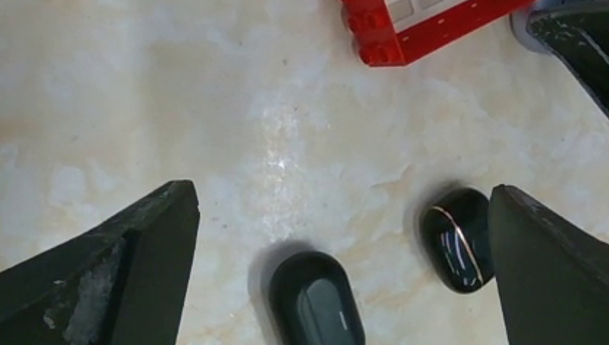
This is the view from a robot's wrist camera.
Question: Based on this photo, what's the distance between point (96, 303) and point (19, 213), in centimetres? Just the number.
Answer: 17.9

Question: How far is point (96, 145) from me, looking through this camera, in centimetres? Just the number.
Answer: 26.2

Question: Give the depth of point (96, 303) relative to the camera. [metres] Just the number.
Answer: 0.094

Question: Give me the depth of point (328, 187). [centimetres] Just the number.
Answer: 31.2

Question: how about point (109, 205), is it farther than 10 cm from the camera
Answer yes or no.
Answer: Yes

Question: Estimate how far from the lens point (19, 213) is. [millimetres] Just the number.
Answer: 254

